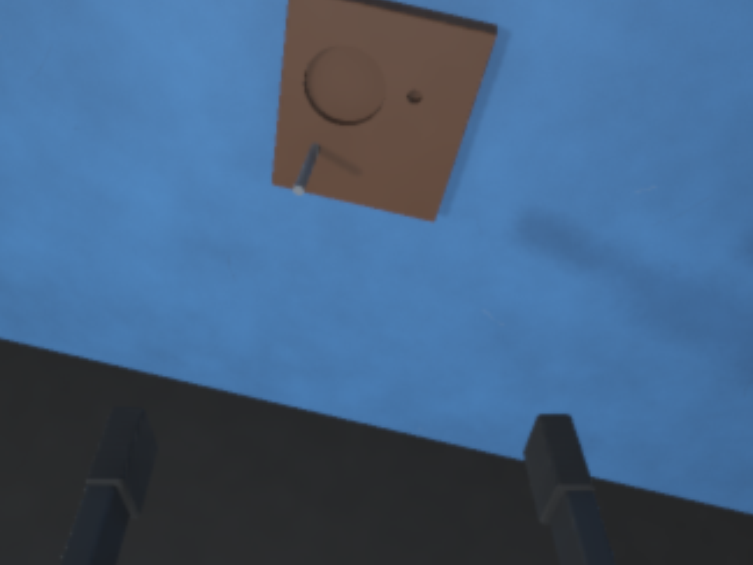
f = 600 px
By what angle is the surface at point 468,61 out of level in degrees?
0 deg.
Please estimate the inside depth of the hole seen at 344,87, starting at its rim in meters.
0.004 metres.
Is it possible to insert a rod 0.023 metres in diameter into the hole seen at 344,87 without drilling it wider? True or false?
True.
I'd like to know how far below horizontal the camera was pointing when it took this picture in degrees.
48 deg.
